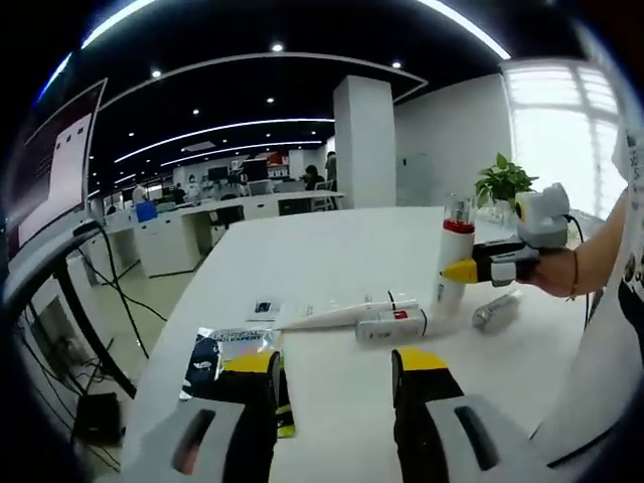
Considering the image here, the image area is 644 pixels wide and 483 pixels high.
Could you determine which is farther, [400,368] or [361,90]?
[361,90]

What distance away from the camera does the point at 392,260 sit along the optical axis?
460 millimetres

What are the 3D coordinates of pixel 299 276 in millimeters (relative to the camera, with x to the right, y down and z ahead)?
(-62, 41, 402)

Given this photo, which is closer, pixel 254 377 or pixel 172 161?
pixel 254 377

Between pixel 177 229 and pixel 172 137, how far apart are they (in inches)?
127.77

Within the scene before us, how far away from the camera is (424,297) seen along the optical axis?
31.1cm

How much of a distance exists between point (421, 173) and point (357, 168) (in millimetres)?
1221

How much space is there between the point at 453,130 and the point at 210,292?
3.289 meters

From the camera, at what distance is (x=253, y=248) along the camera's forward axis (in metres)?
0.583

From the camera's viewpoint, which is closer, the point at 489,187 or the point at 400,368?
the point at 400,368

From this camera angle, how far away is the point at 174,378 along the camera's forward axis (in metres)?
0.156

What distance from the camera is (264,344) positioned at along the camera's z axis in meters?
0.225

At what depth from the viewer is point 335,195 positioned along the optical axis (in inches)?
103.26

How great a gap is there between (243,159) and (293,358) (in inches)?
226.59

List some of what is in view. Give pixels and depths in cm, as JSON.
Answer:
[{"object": "dark printed packet", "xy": [226, 352], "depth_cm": 20.5}, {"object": "small white bottle", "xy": [392, 324], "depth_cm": 22.1}, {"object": "small card", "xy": [267, 307], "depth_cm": 30.2}, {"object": "potted plant", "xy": [503, 181], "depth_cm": 76.1}, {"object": "white tube", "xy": [337, 315], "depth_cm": 25.6}, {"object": "grey bottle", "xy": [496, 310], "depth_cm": 20.7}]

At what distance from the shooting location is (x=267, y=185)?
329.4 centimetres

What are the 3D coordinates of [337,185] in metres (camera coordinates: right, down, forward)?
(0.091, -1.102, 3.260)

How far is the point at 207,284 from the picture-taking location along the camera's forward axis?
0.372 m
